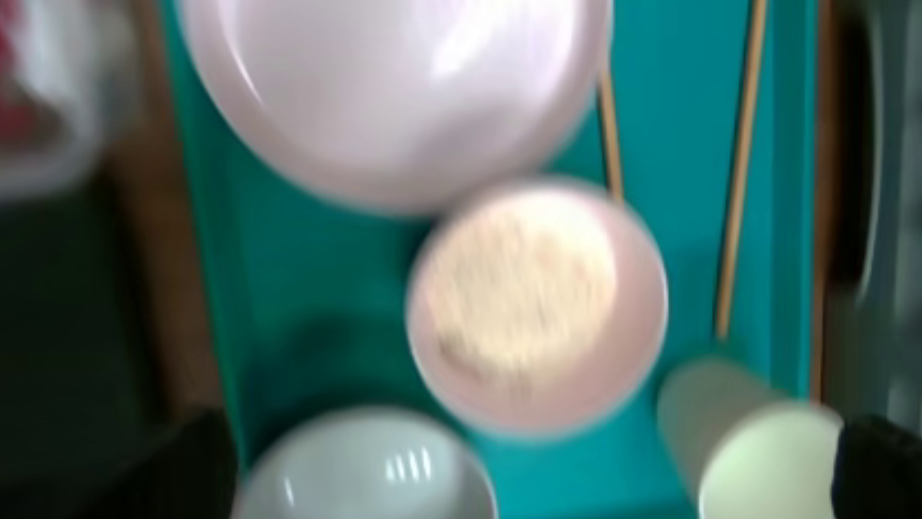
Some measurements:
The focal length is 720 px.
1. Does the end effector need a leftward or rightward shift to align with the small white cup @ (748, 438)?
right
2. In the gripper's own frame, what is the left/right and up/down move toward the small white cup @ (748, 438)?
94 millimetres to the right, 166 millimetres down
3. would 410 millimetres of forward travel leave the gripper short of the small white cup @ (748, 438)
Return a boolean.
false
